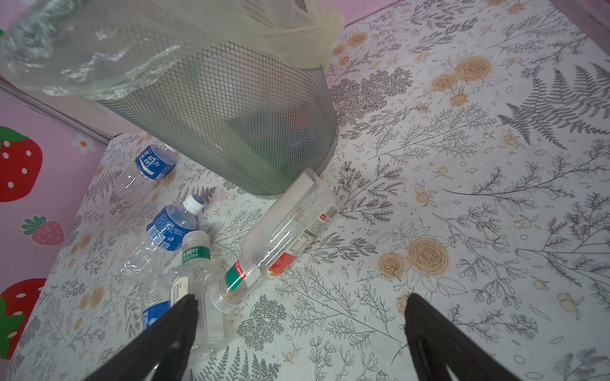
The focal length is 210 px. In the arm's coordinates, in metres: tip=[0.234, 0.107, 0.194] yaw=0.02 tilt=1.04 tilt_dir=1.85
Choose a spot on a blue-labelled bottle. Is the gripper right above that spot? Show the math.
Blue-labelled bottle: at (149, 253)
Spot straight below the gripper: (364, 313)
Offset right in the picture ~ -0.335 m
Offset up in the picture ~ 0.086 m
Picture right, in the arm's axes = (cos(yaw), sin(yaw)) = (cos(0.02), sin(0.02)) = (1.000, 0.020)
Picture up, in the arm's axes = (-sin(yaw), cos(yaw)) = (-0.020, 1.000)
Move = offset right * picture right + offset up * picture up = -0.335 * (1.000, 0.020) + 0.086 * (-0.020, 1.000) = (-0.337, 0.079) m
Goal = tip + move = (0.234, 0.107) + (-0.337, 0.079) = (-0.103, 0.186) m
Length of the move = sqrt((-0.337)**2 + 0.079**2) = 0.346 m
Lined up (within 0.02 m)? 0.346 >= 0.02, so no
